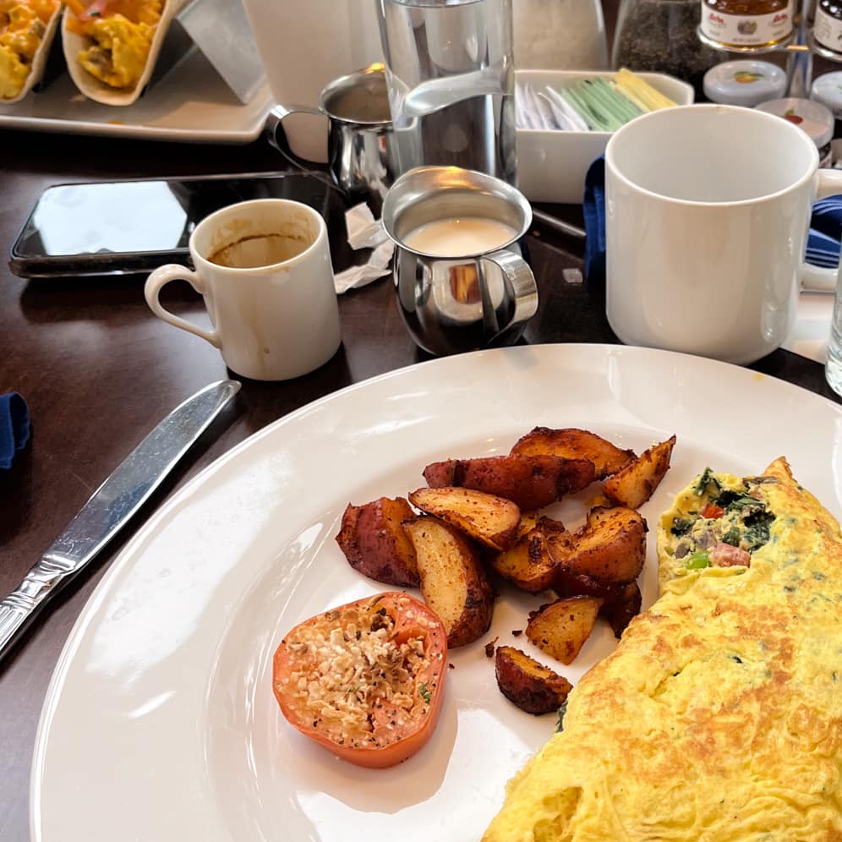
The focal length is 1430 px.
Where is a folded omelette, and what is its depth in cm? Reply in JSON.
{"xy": [715, 738], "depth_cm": 41.1}
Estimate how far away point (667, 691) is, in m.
0.43
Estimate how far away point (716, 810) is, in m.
0.40
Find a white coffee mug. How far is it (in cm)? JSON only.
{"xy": [709, 229], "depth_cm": 50.4}
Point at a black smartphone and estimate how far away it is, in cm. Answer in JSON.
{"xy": [151, 221], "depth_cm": 59.7}
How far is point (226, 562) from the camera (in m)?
0.47
